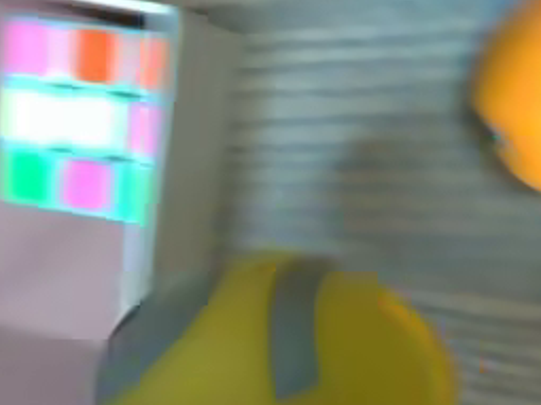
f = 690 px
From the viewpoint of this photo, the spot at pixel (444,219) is 24.7 centimeters away.
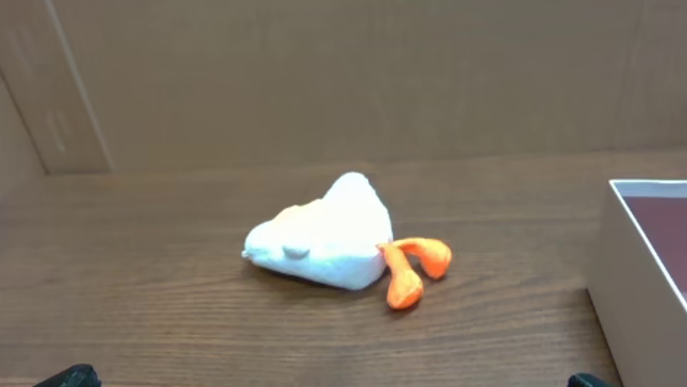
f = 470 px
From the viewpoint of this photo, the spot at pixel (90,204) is 58.4 centimeters away.
